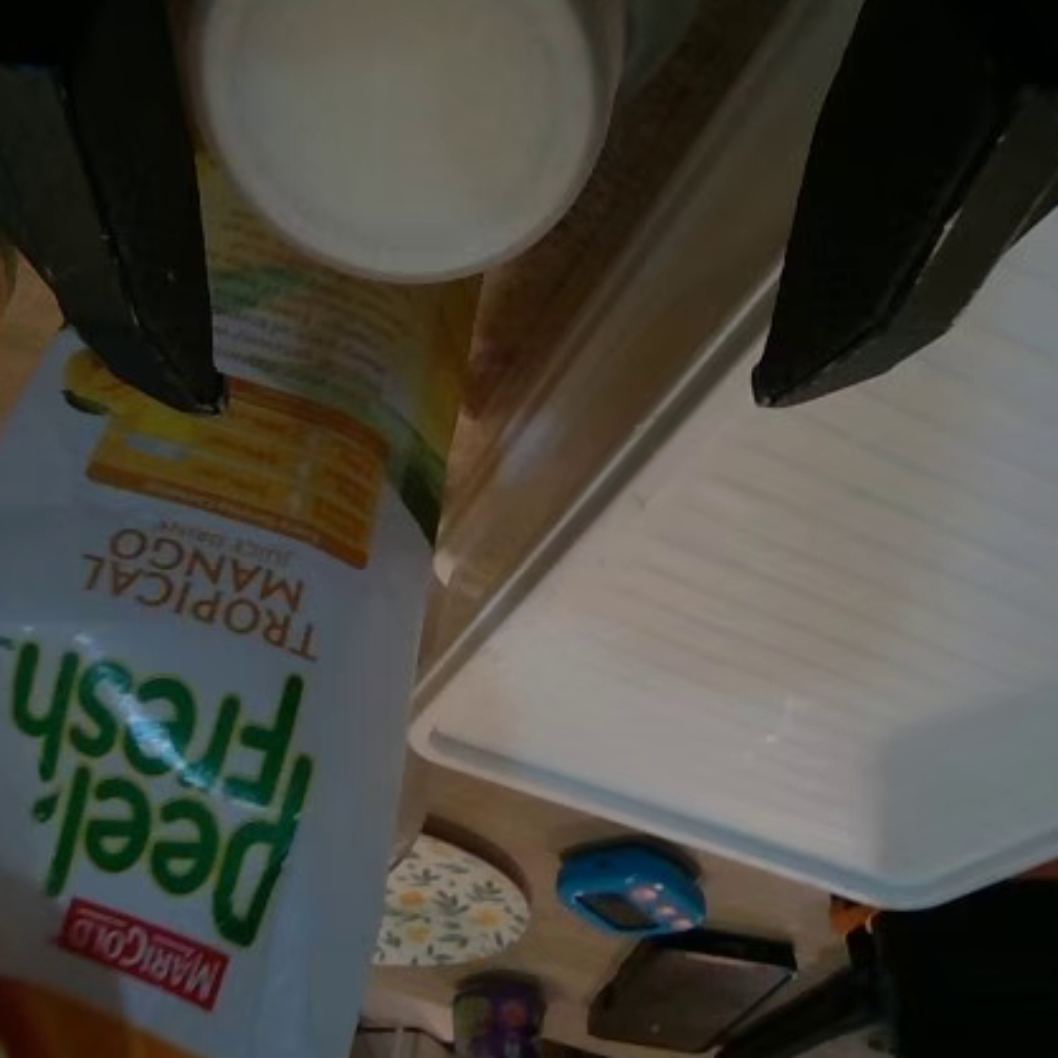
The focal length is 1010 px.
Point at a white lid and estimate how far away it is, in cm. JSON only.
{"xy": [411, 82], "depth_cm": 9.1}
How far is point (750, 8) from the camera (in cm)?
18.1
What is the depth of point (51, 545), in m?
0.125
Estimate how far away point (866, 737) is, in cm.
22.1
